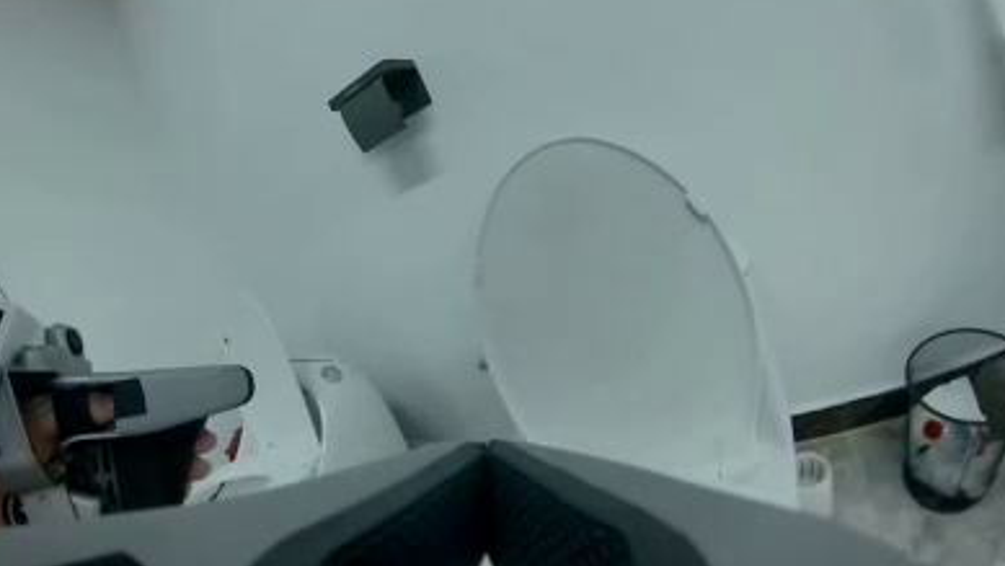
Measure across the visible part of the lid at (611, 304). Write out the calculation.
Real size ≈ 34.8 cm
Opposite edges: (477, 285), (756, 325)
Size in pixels = √((756 − 477)² + (325 − 285)²) = 282 px
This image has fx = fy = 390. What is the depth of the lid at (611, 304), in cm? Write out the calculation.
Depth = focal length × real size / size in pixels = 390 × 34.8 / 282 = 48.1 cm
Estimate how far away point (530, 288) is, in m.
0.503
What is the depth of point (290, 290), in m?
1.176
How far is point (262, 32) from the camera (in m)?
0.874
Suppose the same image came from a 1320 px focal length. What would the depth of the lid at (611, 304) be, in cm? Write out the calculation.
Depth = focal length × real size / size in pixels = 1320 × 34.8 / 282 = 162.9 cm
